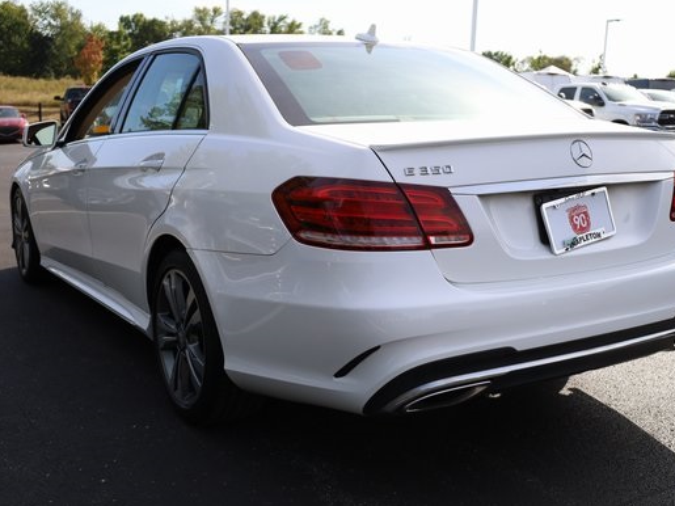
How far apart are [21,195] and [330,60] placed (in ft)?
11.2

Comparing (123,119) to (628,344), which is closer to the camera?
(628,344)

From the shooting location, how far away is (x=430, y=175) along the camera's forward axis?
8.54ft

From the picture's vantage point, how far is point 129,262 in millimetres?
3953

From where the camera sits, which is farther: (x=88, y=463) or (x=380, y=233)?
(x=88, y=463)

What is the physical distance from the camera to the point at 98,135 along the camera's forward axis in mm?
4554

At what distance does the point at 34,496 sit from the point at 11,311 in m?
2.75

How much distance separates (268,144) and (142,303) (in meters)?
1.34

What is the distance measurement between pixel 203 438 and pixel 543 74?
29.2 metres

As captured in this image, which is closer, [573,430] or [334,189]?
[334,189]

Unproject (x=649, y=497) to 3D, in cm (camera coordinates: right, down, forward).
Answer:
(107, 84, 279)

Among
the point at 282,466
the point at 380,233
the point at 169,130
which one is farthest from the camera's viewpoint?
the point at 169,130

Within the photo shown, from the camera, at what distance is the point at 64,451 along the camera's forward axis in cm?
322

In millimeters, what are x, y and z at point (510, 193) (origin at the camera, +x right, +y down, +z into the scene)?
(569, -196, 2683)

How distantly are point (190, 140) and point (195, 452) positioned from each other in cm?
126

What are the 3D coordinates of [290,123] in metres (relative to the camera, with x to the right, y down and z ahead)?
(-0.17, -0.46, 2.94)

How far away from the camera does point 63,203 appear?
16.1 ft

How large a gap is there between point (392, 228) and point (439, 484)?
989 mm

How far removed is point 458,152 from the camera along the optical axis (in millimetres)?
2666

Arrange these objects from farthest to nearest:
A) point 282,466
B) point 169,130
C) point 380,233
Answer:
point 169,130, point 282,466, point 380,233

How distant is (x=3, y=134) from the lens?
92.2 feet

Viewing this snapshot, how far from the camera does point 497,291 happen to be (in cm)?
264

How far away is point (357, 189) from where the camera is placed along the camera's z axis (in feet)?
8.47
